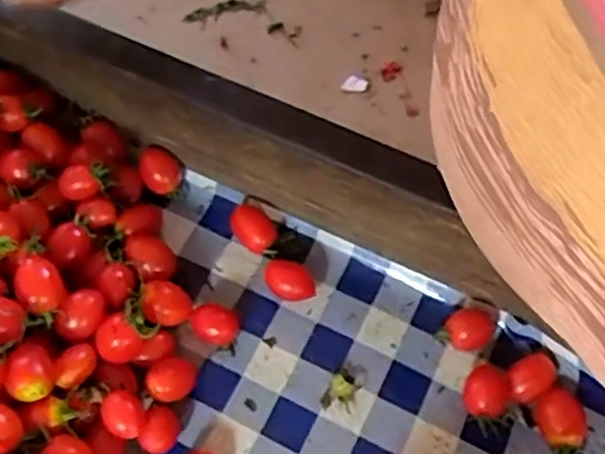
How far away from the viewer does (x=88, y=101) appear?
1.484ft

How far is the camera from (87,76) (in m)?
0.421

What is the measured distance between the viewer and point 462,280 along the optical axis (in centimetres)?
41.5

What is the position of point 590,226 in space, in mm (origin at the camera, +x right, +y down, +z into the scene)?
(88, 0, 223)

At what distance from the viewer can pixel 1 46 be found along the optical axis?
1.445ft

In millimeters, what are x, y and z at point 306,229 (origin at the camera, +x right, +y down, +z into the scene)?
(2, 2, 447)

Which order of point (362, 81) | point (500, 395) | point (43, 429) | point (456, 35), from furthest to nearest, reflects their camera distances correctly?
point (362, 81) → point (500, 395) → point (43, 429) → point (456, 35)

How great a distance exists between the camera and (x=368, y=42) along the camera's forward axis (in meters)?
1.762

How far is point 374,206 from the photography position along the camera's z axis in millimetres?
387

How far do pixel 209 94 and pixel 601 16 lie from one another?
225 millimetres

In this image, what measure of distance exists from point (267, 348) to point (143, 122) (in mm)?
161

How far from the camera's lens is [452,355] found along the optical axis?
42.0 centimetres

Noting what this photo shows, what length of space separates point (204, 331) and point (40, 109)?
176 millimetres

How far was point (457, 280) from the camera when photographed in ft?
1.372

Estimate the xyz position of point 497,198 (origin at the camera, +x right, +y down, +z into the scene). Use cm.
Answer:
(6.6, -1.0, 24.8)

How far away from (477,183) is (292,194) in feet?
0.601

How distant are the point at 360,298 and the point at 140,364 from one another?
0.137 meters

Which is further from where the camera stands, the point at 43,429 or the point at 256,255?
the point at 256,255

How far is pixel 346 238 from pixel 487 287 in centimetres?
8.8

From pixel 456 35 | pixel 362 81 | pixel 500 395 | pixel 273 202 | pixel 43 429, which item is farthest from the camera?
pixel 362 81

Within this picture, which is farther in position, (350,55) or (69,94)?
(350,55)

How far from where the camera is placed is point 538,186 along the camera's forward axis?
9.18 inches

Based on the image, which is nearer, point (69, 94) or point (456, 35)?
point (456, 35)
